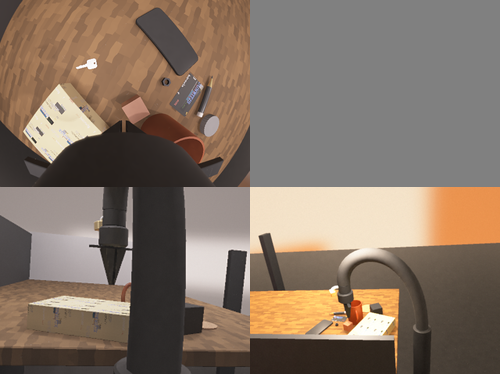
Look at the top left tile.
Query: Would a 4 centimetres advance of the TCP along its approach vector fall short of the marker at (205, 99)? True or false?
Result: True
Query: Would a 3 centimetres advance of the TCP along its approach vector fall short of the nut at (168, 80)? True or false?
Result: True
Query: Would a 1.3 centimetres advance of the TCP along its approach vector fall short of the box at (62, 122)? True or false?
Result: True
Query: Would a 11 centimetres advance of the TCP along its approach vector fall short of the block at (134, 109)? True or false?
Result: False
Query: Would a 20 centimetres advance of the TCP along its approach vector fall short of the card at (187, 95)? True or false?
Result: False
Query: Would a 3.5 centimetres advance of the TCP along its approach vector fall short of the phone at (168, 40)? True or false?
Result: True
